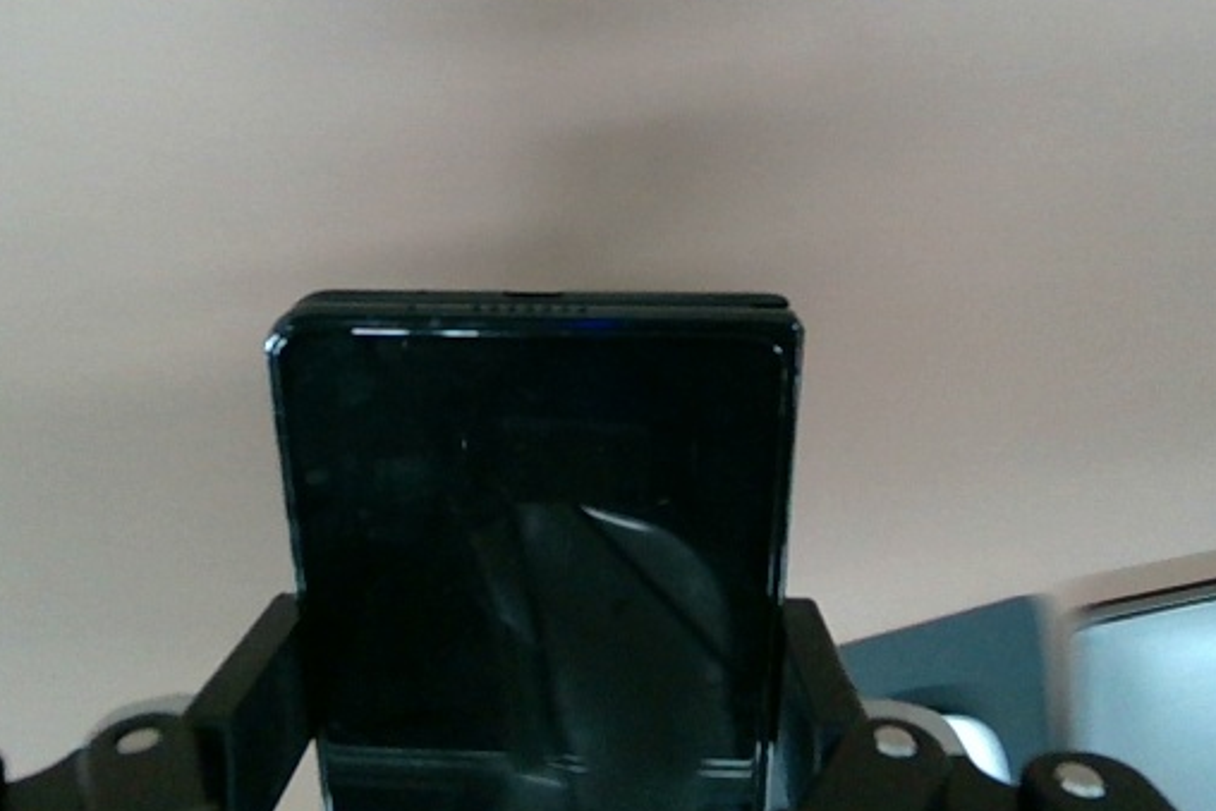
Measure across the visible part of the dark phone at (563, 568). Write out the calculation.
Real size: about 6.9 cm
Endpoints: (298, 568), (781, 568)
Apparent size = 781 - 298 = 483 px
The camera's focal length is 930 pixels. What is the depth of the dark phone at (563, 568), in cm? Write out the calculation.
Depth = focal length * real size / apparent size = 930 * 6.9 / 483 = 13.3 cm
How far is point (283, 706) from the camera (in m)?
0.138
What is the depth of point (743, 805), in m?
0.142
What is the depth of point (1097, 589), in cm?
40.6
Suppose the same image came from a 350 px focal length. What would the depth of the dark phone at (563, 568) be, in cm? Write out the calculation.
Depth = focal length * real size / apparent size = 350 * 6.9 / 483 = 5.0 cm
